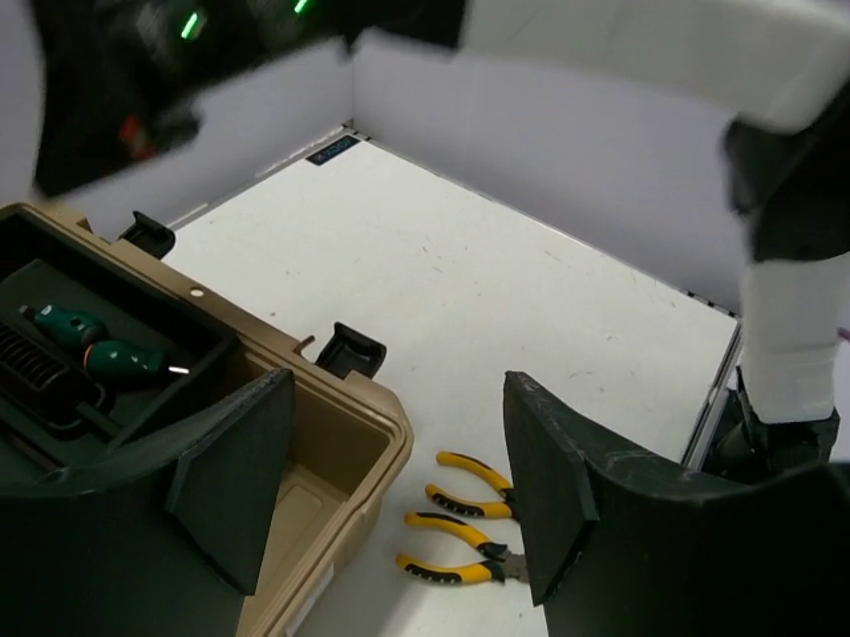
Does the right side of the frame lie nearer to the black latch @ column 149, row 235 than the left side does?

no

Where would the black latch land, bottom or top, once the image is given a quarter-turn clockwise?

top

